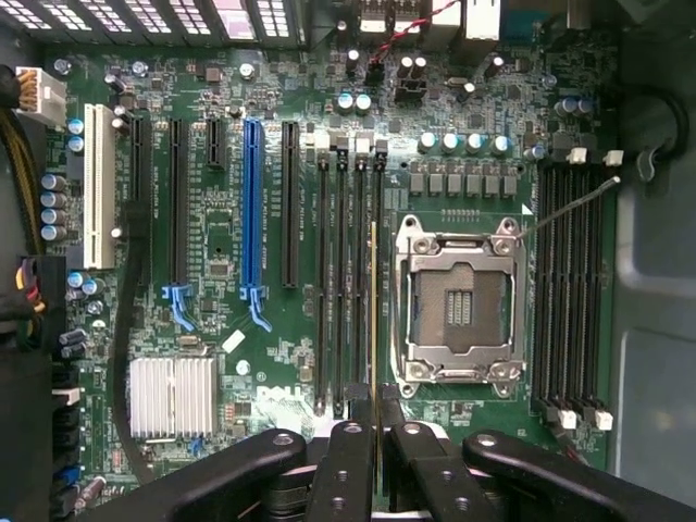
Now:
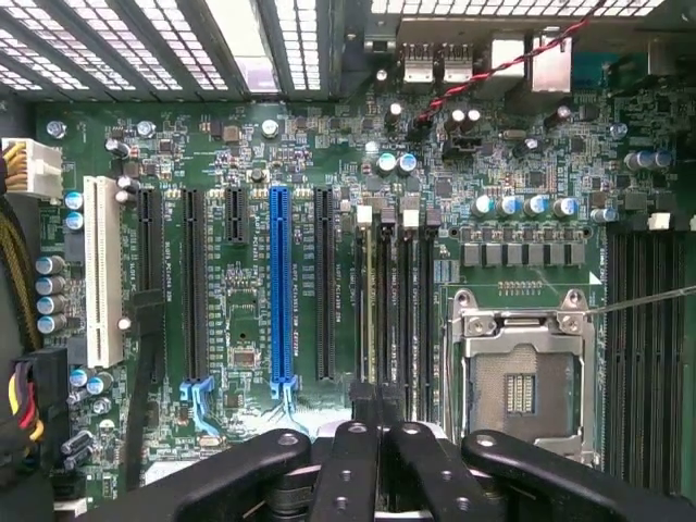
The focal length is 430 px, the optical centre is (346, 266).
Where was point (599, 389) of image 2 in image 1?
[529, 307]
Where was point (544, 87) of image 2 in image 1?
[476, 35]
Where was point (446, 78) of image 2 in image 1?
[396, 29]
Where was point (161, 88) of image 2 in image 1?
[153, 31]
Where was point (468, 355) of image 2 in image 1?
[412, 270]
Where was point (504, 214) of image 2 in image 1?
[446, 150]
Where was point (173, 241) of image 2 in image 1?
[161, 167]
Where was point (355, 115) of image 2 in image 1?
[319, 62]
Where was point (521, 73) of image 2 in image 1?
[458, 23]
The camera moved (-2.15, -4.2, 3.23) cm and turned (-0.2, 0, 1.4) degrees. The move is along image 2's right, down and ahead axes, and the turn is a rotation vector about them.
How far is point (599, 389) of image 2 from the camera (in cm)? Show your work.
In image 1: (529, 307)
Lens distortion: small
With the camera's turn undone = (529, 307) rotated by (0.2, 0, -1.4) degrees = (530, 301)
Parallax in y = 301 − 389 = -88 px
Pixels from centre = 301 − 266 = 35 px
Depth = (focal length × move down − pixels from centre × move ahead) / parallax = (430 × (-4.2) − 35 × 3.23) / (-88) = (-1806 − 113.05) / (-88) = -1919.05 / (-88) = 21.8 cm
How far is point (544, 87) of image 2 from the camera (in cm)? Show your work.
In image 1: (476, 35)
Lens distortion: small
With the camera's turn undone = (476, 35) rotated by (0.2, 0, -1.4) degrees = (471, 30)
Parallax in x = 471 − 544 = -73 px
Pixels from centre = 471 − 346 = 125 px
Depth = (focal length × move right − pixels from centre × move ahead) / parallax = (430 × (-2.15) − 125 × 3.23) / (-73) = (-924.5 − 403.75) / (-73) = -1328.25 / (-73) = 18.2 cm
